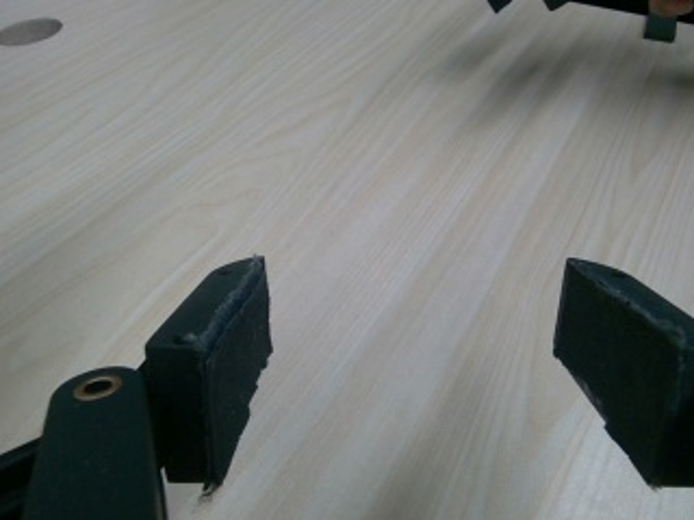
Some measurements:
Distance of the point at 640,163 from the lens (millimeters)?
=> 241 millimeters
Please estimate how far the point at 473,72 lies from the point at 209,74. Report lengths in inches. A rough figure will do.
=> 7 inches
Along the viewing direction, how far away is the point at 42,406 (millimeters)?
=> 175 millimeters
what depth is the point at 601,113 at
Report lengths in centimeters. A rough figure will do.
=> 27 centimeters
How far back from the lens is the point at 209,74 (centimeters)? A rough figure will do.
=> 32 centimeters
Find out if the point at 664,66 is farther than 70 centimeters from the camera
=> no
